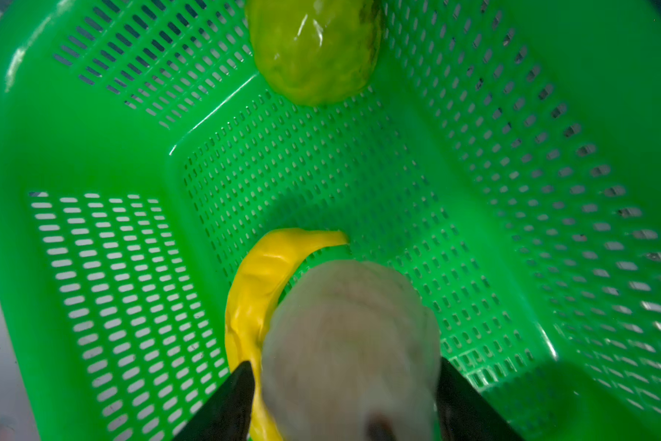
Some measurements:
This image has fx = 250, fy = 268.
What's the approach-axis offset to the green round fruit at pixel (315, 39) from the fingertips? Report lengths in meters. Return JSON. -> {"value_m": 0.081}
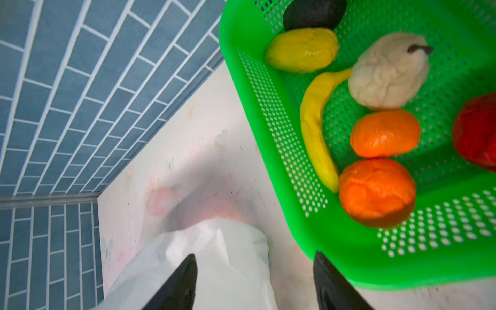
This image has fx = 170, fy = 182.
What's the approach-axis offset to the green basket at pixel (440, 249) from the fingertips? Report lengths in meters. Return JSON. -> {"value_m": 0.025}
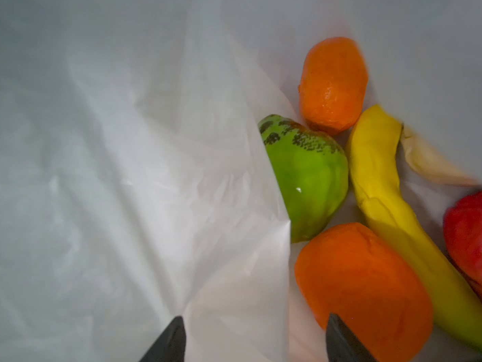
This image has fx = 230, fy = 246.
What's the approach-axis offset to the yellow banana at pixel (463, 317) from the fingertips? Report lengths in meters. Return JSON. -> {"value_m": 0.021}
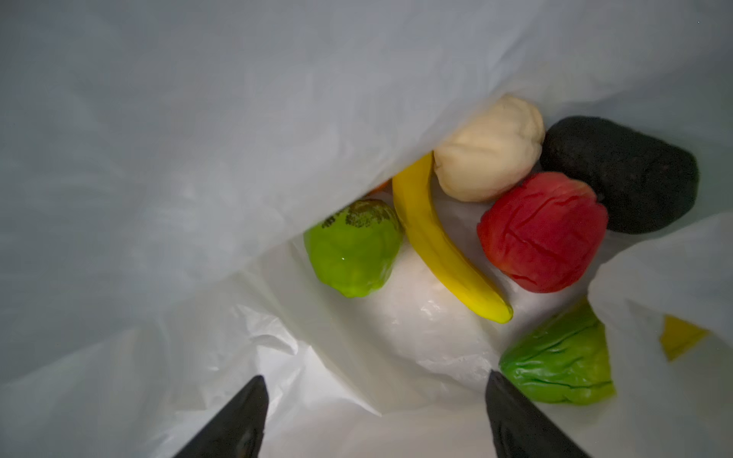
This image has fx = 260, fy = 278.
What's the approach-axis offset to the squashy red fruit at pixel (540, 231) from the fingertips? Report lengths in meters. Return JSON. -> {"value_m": 0.069}
